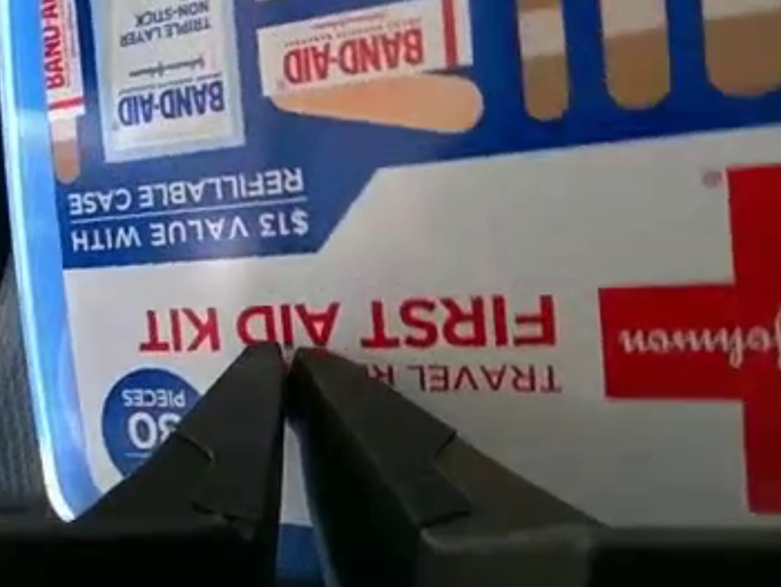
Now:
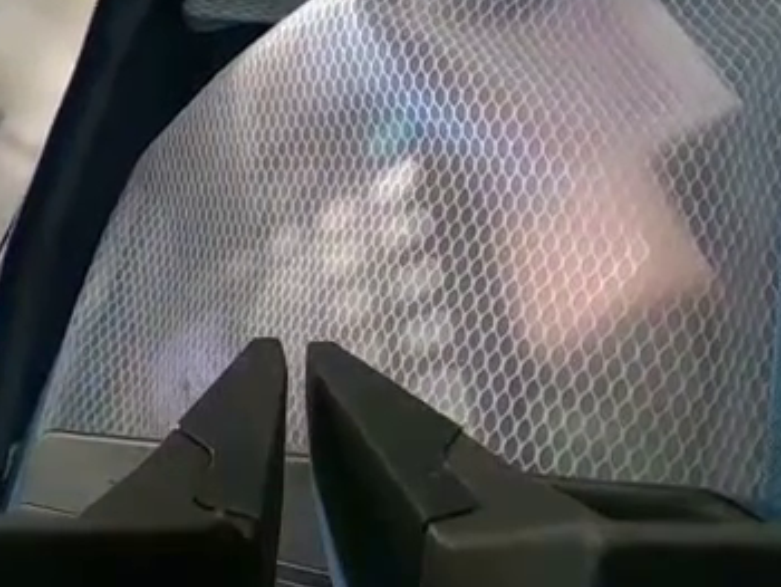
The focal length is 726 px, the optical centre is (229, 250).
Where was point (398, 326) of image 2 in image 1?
hidden
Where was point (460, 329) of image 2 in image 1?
hidden
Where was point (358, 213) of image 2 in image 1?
hidden
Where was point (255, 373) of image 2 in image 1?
on the gripper
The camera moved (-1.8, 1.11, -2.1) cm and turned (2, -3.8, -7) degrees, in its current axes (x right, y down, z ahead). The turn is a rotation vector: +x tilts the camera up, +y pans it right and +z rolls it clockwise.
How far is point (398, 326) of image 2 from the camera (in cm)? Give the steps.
Match in image 1: hidden, so can't triangulate
Depth ≈ 18.9 cm
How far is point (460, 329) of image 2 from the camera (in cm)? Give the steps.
Match in image 1: hidden, so can't triangulate
Depth ≈ 17.9 cm
